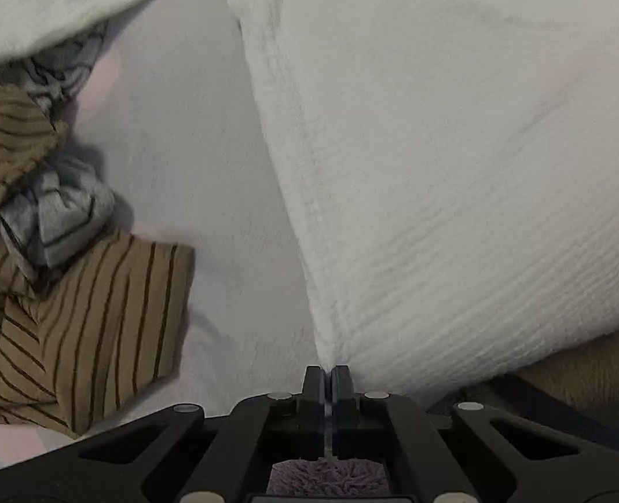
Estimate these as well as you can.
Input: the depth at the surface at (x=275, y=100)? A rough figure will do. Write numbers in words.
Output: Twenty-two centimetres.
Input: what is distance of the white crinkled garment located at (x=473, y=120) to the camera
A rough figure will do. Write numbers in words.
Output: Twenty centimetres.
Input: Tell me which of the surface at (x=400, y=9) and the surface at (x=68, y=48) sits nearer to the lens.
Output: The surface at (x=400, y=9).
Input: Could you tell me how far apart the white crinkled garment located at (x=473, y=120) and the surface at (x=308, y=60) really are? A rough figure will do. Write numbers in words.
Output: Nine centimetres.
Input: From where this photo was taken, how far away is the surface at (x=231, y=395)? A rough figure will do. Write numbers in words.
Output: Twenty-two centimetres.
Input: What's the z-distance of the surface at (x=308, y=60) from the camera? A rough figure will do. Write numbers in words.
Output: Twenty-two centimetres.
Input: Measure how far the surface at (x=400, y=9) and the surface at (x=275, y=100) are from each other. A rough figure will do. Write numbers in words.
Output: Nine centimetres.
